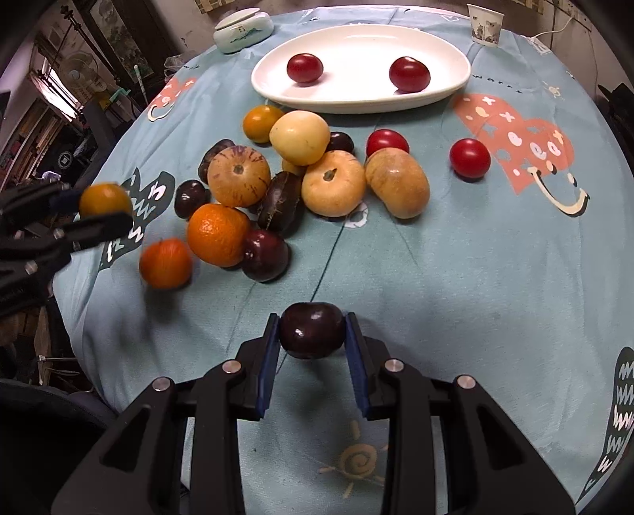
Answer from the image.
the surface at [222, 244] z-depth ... 14.3cm.
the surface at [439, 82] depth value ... 18.4cm.
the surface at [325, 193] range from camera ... 14.8cm.
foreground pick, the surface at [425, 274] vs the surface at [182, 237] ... The surface at [425, 274].
